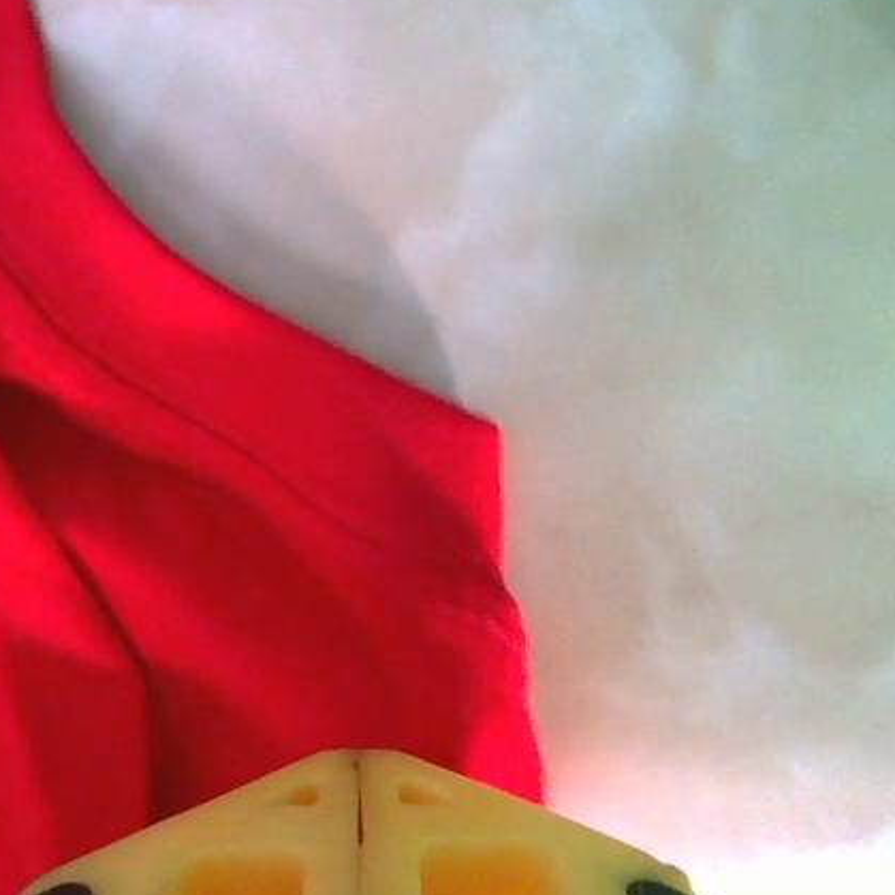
The fingertips would draw level with the bright red short-sleeved cloth t-shirt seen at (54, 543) after a forward move of 3.2 cm.
Lining my fingers up with the bright red short-sleeved cloth t-shirt takes a sideways move of 4.2 cm left.
